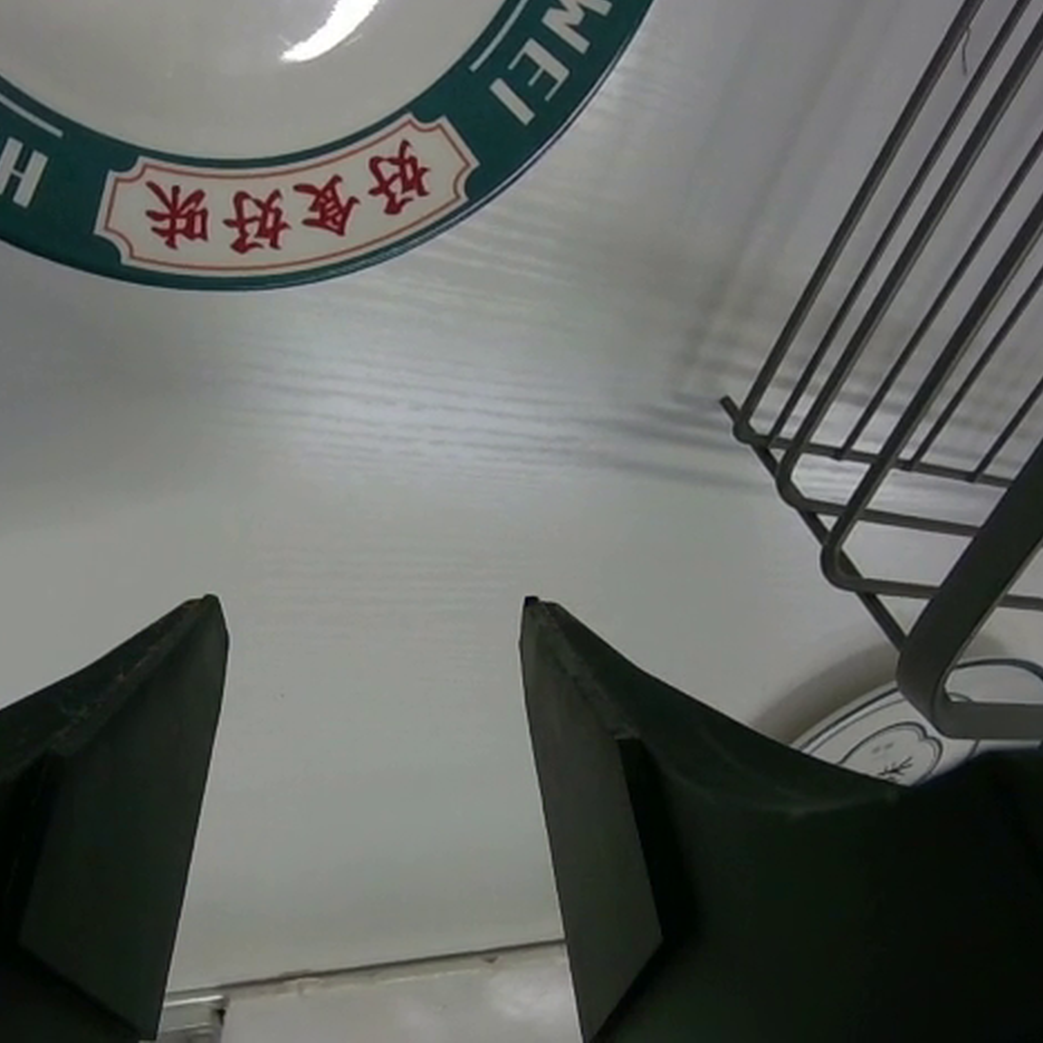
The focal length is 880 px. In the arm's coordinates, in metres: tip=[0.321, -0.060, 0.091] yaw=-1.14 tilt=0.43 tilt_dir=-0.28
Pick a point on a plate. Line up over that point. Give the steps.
Plate: at (184, 128)
Going straight down, the gripper lands at: (279, 407)
Offset right in the picture ≈ -0.015 m
Offset up in the picture ≈ 0.068 m
Picture right, in the arm's axes = (cos(yaw), sin(yaw)) = (cos(-1.14), sin(-1.14)) = (0.418, -0.909)
Picture up, in the arm's axes = (-sin(yaw), cos(yaw)) = (0.909, 0.418)
Move = offset right × picture right + offset up × picture up = -0.015 × (0.418, -0.909) + 0.068 × (0.909, 0.418) = (0.056, 0.042) m
New position = tip + move = (0.321, -0.060) + (0.056, 0.042) = (0.377, -0.018) m
Distance to move = √(0.056² + 0.042²) = 0.070 m
Lined up to begin with (within 0.02 m)? 0.070 ≥ 0.02, so no
